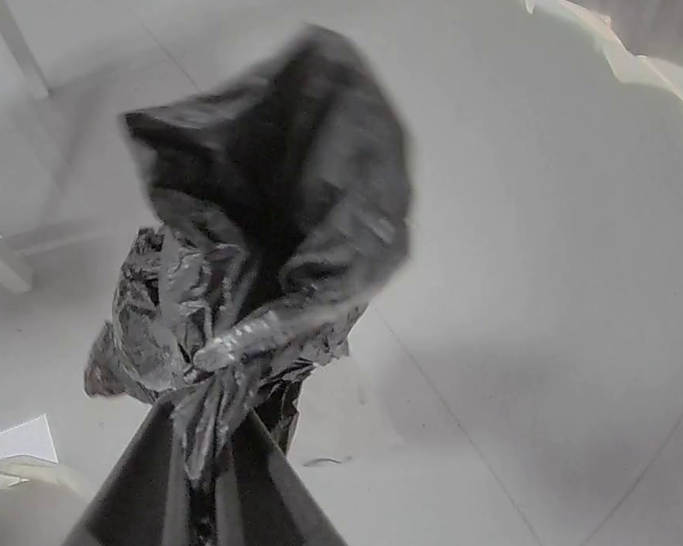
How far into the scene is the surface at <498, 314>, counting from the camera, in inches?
16.4
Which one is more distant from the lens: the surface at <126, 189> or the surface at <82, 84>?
surface at <82, 84>
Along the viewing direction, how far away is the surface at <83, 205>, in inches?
16.4
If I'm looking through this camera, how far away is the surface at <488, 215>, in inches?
18.5
